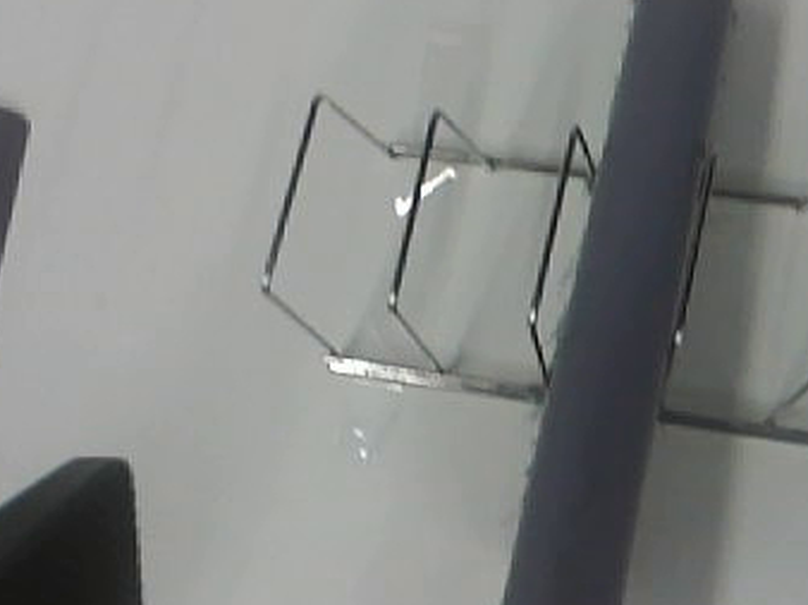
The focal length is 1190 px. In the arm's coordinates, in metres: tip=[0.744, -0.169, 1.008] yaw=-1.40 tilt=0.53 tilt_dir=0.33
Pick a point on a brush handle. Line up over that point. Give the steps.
Brush handle: at (613, 419)
Going straight down, the gripper lands at: (587, 469)
Gap right in the image: about 0.007 m
Gap up in the image: about 0.013 m
Image right, in the arm's axes = (cos(yaw), sin(yaw)) = (cos(-1.40), sin(-1.40)) = (0.170, -0.985)
Image up, in the arm's axes = (-sin(yaw), cos(yaw)) = (0.985, 0.170)
Move = gap right * image right + gap up * image up = 0.007 * (0.170, -0.985) + 0.013 * (0.985, 0.170) = (0.014, -0.005) m
Goal = tip + move = (0.744, -0.169) + (0.014, -0.005) = (0.758, -0.174) m
Length of the move = sqrt(0.014^2 + (-0.005)^2) = 0.015 m
Lined up before the move (within 0.02 m)? 0.015 < 0.02, so yes
